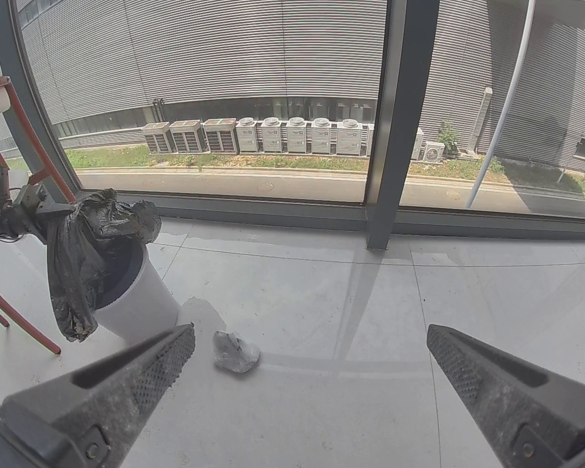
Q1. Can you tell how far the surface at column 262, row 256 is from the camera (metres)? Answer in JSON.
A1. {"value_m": 0.769}

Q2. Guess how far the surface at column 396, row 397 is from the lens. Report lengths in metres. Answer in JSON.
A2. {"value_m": 0.467}

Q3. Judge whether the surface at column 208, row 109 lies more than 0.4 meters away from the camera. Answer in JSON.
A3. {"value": true}

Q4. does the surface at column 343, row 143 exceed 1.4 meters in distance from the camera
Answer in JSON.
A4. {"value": false}

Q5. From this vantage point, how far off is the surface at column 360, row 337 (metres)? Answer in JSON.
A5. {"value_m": 0.574}

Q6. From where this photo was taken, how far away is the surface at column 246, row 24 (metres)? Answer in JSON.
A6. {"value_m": 0.486}

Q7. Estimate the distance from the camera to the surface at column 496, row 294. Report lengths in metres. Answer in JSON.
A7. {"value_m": 0.586}

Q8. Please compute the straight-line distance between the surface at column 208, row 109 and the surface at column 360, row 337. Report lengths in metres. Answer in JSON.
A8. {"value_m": 0.755}

